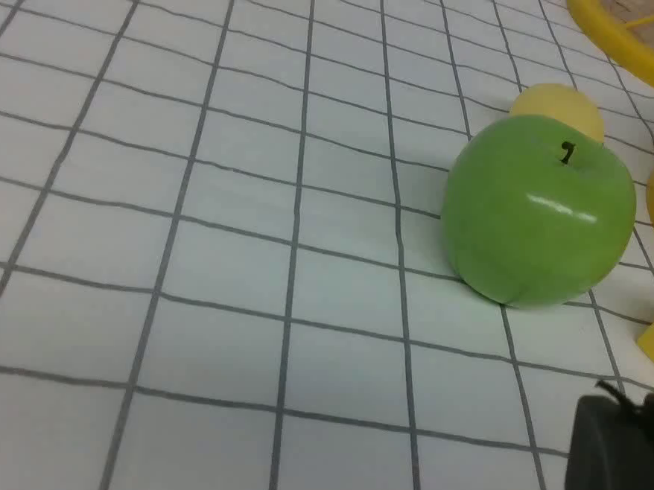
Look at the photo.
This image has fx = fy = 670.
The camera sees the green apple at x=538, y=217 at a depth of 24.9 centimetres.
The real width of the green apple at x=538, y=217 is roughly 7.5 centimetres.
